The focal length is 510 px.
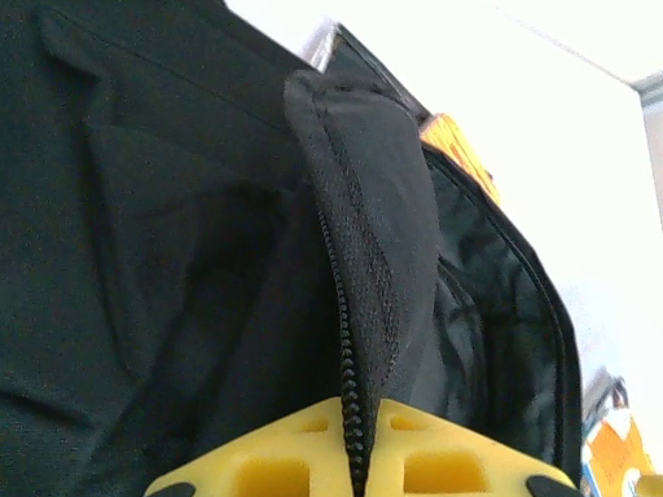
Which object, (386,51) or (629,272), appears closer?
(386,51)

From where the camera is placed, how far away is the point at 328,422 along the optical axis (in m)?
0.08

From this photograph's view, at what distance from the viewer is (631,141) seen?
0.71 metres

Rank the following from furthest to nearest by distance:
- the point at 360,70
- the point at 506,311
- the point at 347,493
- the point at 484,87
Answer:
the point at 484,87
the point at 360,70
the point at 506,311
the point at 347,493

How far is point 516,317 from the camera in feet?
1.19

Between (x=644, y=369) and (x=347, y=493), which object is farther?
(x=644, y=369)

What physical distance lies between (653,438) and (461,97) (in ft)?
1.51

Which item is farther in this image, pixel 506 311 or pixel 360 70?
pixel 360 70

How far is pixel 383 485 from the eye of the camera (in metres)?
0.07

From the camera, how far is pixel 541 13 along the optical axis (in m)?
0.63

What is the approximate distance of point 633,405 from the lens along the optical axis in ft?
1.90

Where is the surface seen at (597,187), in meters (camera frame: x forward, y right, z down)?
(0.632, 0.341, -0.079)

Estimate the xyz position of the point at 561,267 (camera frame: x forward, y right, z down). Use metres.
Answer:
(0.556, 0.256, 0.021)

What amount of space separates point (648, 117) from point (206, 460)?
0.93 metres

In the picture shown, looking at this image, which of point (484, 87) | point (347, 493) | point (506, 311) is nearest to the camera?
point (347, 493)

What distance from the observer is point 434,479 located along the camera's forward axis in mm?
74

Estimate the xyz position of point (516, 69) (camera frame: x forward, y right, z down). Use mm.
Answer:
(585, 218, -212)

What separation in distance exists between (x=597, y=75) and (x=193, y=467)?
791mm

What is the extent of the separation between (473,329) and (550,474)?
0.33m

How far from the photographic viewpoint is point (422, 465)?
7.3 centimetres

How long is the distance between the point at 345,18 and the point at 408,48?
0.244ft

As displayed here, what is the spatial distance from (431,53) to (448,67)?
0.080 feet

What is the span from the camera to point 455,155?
0.44 m
